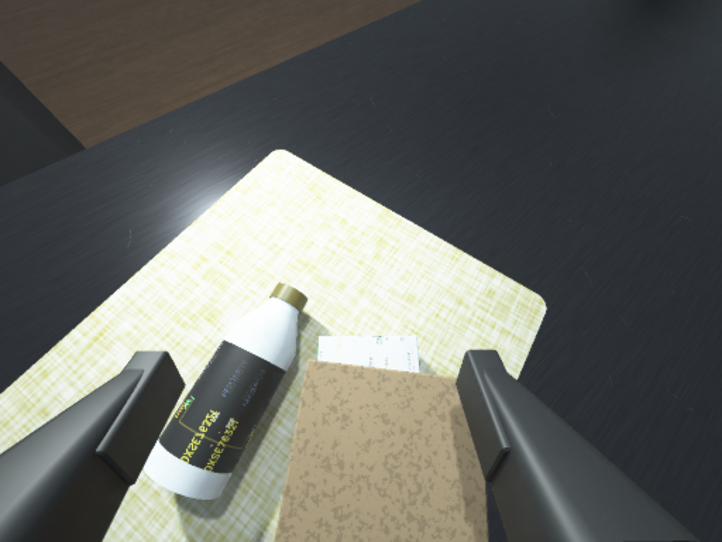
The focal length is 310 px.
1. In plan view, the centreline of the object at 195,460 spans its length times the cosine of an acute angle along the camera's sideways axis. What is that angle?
66°
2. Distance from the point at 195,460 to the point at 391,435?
15.5 cm
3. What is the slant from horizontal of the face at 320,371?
0°
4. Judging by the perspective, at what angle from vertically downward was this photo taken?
25°
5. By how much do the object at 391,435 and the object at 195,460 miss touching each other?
3.5 cm
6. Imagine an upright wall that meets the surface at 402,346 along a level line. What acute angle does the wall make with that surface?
90°
